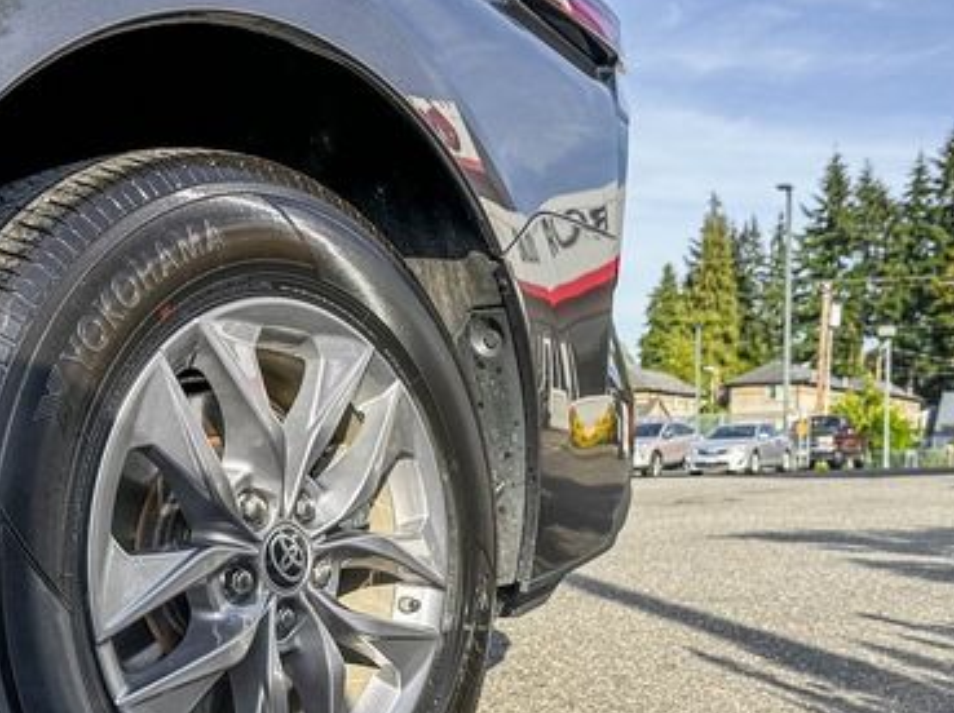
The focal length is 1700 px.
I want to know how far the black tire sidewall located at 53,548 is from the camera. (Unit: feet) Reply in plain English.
Approximately 4.4 ft.
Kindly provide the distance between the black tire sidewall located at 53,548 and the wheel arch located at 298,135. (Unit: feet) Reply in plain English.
~2.1 ft
